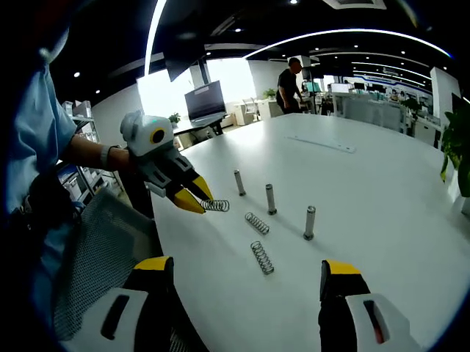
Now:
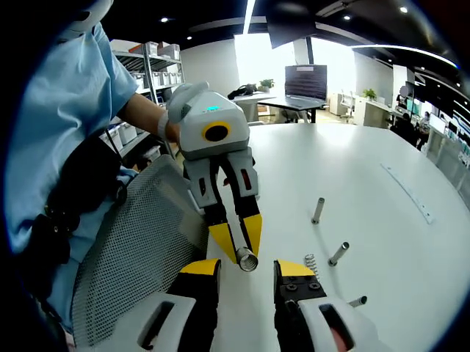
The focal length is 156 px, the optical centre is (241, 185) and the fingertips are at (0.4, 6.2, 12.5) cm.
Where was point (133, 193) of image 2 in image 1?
[87, 220]
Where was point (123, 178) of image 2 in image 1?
[75, 208]
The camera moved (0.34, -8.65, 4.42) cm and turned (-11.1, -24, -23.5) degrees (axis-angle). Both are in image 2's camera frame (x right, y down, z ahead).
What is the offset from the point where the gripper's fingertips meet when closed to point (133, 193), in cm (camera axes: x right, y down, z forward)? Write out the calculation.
Match in image 1: (87, 220)
Lens distortion: too large to triangulate
Depth: about 21.0 cm
Right of the camera: about -17.7 cm
Down from the camera: about 1.3 cm
Offset = (right, down, depth) - fingertips = (-17.7, 1.3, 21.0) - (0.4, 6.2, 12.5) = (-18.1, -4.9, 8.5) cm
Between the fingers? no
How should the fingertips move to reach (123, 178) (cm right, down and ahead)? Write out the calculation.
Match in image 1: (75, 208)
Lens distortion: too large to triangulate
Depth: about 19.4 cm
Right of the camera: about -18.8 cm
Down from the camera: about -1.2 cm
Offset = (right, down, depth) - fingertips = (-18.8, -1.2, 19.4) - (0.4, 6.2, 12.5) = (-19.2, -7.4, 6.9) cm
Between the fingers? no
